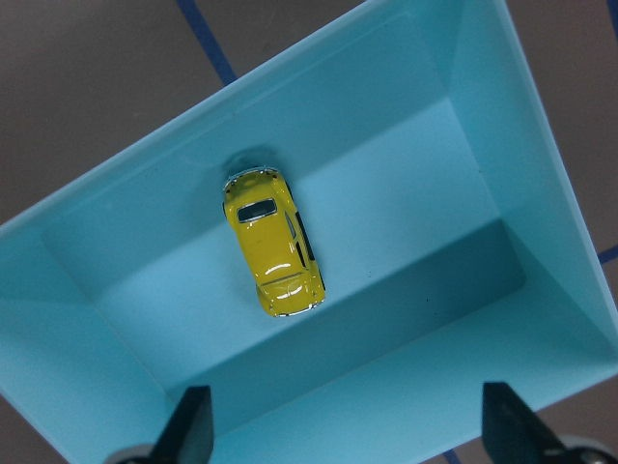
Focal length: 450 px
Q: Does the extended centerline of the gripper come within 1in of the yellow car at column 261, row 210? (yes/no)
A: No
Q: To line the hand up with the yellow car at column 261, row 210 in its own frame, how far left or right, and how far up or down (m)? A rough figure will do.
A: Left by 0.04m / up by 0.06m
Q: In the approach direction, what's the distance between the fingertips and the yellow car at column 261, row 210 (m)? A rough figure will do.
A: 0.12m
